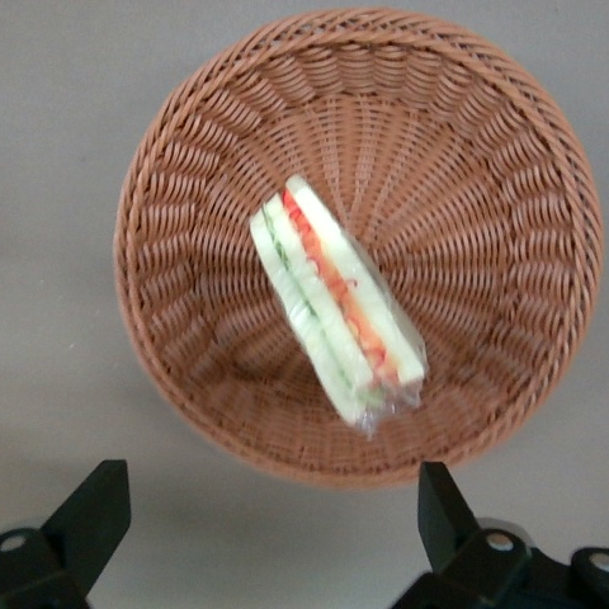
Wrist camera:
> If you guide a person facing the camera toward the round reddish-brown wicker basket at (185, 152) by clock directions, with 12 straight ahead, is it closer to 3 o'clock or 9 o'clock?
3 o'clock
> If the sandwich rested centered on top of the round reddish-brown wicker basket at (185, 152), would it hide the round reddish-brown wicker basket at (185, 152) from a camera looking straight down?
no
